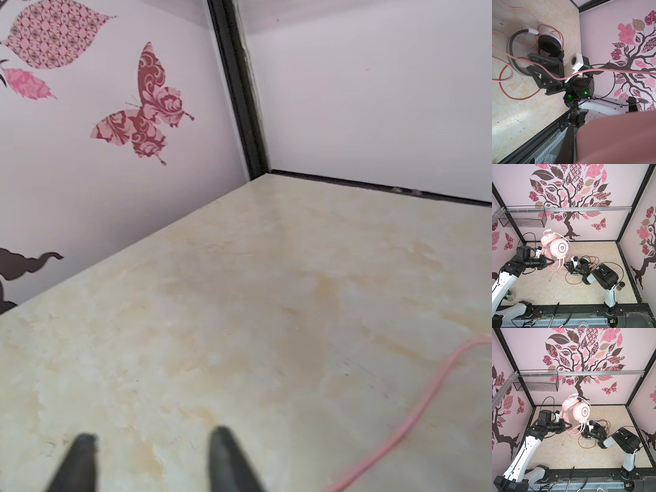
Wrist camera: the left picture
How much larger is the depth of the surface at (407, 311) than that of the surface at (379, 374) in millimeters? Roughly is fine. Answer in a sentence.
From the viewpoint, the surface at (407, 311) is farther than the surface at (379, 374) by approximately 50 millimetres.
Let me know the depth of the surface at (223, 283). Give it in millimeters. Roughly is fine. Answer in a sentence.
In this image, the depth of the surface at (223, 283) is roughly 470 millimetres.
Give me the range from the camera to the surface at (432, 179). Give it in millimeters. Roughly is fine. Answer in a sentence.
The camera depth at the surface at (432, 179) is 568 millimetres.
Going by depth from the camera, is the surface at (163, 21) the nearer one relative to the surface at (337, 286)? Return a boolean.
False
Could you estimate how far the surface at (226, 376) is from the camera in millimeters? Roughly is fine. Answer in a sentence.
The range from the camera to the surface at (226, 376) is 347 millimetres.
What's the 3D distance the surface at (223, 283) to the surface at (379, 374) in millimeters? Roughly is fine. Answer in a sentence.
The straight-line distance between the surface at (223, 283) and the surface at (379, 374) is 193 millimetres.
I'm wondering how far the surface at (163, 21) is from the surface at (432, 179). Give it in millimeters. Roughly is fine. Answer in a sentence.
In the real scene, the surface at (432, 179) and the surface at (163, 21) are separated by 451 millimetres, point to point.
